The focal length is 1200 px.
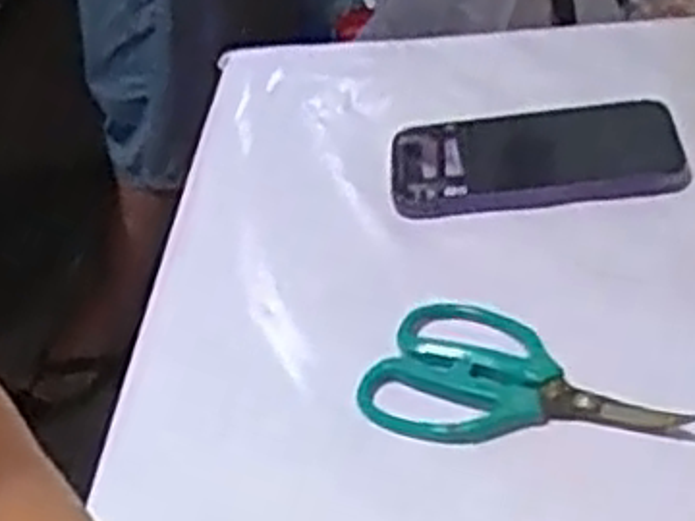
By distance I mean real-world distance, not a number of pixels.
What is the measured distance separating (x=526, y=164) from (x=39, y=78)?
121.2 cm

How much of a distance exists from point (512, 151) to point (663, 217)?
4.42 inches

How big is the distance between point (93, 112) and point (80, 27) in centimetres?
12.8

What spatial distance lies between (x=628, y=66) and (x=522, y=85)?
6.9cm

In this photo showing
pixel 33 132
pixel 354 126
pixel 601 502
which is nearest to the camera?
pixel 601 502

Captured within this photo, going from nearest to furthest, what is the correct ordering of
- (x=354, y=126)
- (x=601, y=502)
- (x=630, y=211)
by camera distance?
(x=601, y=502) < (x=630, y=211) < (x=354, y=126)

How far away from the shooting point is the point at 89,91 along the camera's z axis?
1755 millimetres

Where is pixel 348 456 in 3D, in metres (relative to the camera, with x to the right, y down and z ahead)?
(0.001, 0.087, 0.537)

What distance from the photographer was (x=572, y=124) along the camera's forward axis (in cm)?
72.0

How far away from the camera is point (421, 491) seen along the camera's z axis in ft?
1.686

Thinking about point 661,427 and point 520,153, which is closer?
point 661,427

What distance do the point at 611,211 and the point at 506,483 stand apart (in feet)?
0.685

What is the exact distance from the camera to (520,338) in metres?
0.577

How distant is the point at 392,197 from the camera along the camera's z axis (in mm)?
704

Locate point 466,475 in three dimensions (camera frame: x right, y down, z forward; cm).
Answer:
(5.2, 9.3, 51.7)

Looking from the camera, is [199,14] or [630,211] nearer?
[630,211]

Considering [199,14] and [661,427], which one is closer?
[661,427]

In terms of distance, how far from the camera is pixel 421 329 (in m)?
0.591

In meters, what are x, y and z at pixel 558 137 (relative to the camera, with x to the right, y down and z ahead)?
(0.128, -0.074, 0.719)

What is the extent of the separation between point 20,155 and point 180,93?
314mm

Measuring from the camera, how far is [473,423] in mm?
539

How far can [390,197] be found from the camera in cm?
70.5

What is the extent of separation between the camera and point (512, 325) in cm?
58.4
